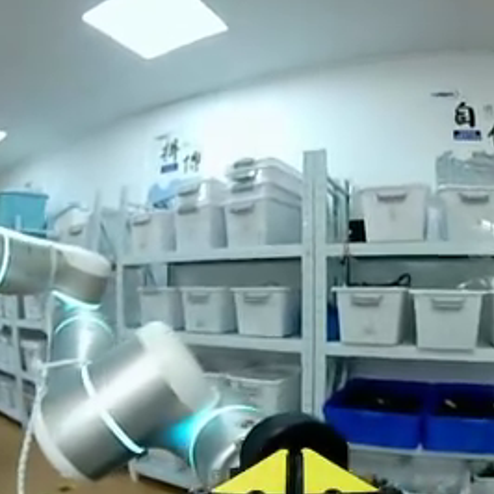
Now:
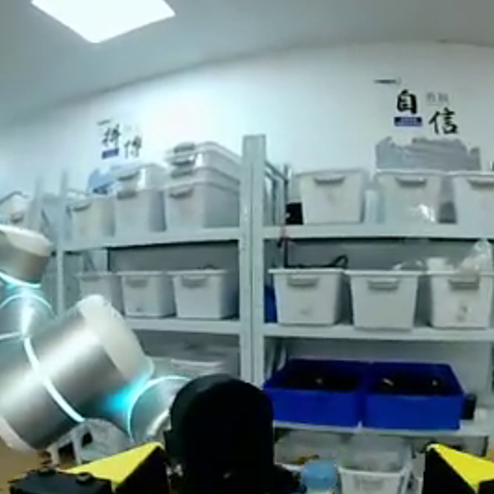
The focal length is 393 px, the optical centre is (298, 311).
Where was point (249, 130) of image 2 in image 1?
[309, 145]
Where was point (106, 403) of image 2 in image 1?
[168, 434]
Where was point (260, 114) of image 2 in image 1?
[320, 128]
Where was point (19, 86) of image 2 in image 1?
[74, 101]
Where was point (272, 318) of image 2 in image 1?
[334, 337]
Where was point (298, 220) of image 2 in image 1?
[360, 237]
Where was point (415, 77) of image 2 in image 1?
[471, 88]
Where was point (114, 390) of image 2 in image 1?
[176, 421]
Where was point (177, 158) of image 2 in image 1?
[237, 174]
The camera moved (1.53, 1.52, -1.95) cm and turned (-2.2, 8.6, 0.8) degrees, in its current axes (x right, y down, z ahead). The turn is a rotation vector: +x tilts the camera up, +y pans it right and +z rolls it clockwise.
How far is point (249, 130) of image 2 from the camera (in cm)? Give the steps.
Match in image 1: (309, 145)
Lens distortion: too large to triangulate
Estimated depth: about 216.9 cm
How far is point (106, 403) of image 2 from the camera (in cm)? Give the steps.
Match in image 1: (168, 434)
Lens distortion: too large to triangulate
Estimated depth: about 33.9 cm
